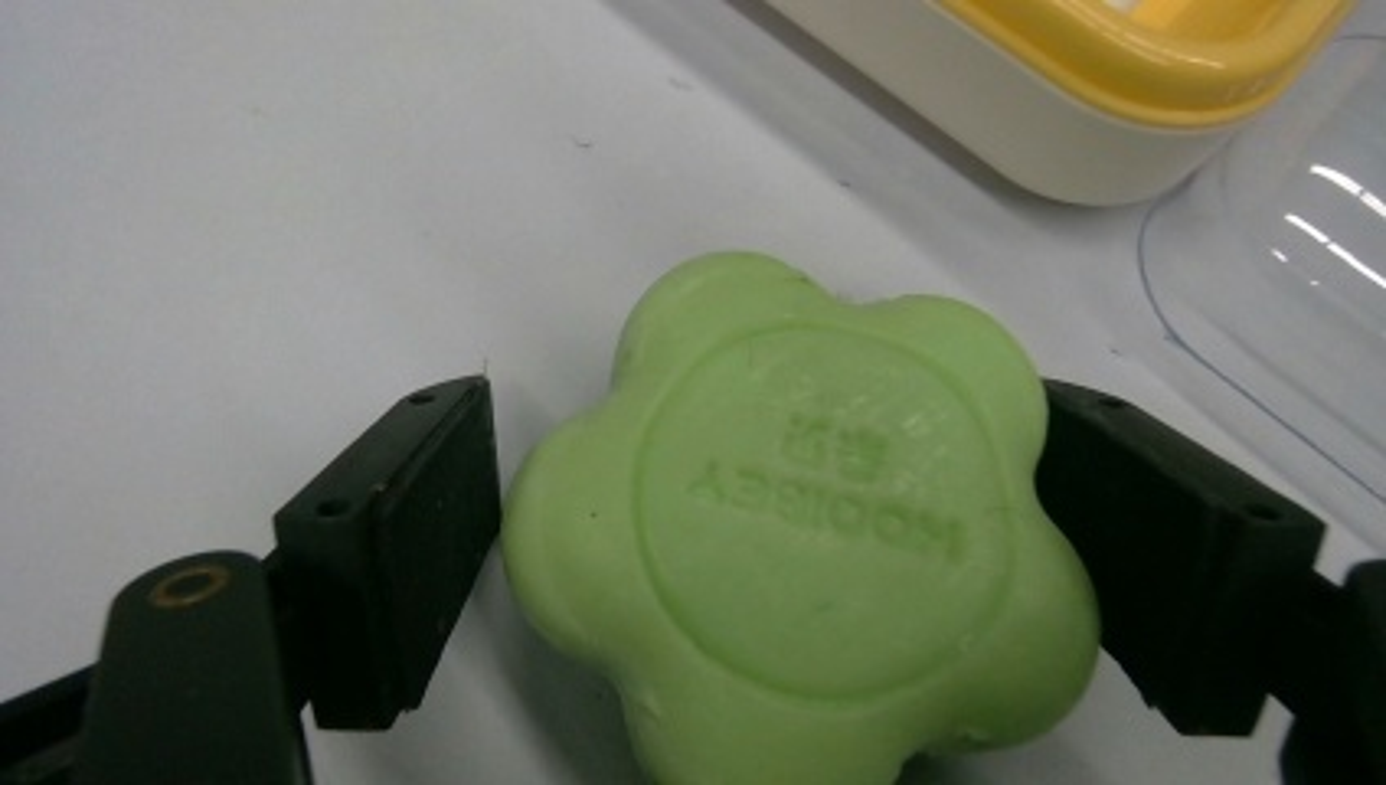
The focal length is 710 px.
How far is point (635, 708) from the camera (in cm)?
6.8
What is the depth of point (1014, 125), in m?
0.111
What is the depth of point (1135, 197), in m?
0.117
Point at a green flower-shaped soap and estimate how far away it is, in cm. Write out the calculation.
Position in the image: (802, 528)
Edge pixels: (514, 588), (1039, 461)
Apparent size = √((1039 − 514)² + (588 − 461)²) = 540 px
Physical size ≈ 5.2 cm
Distance from the camera = focal length × physical size ÷ apparent size = 710 × 5.2 ÷ 540 = 6.8 cm
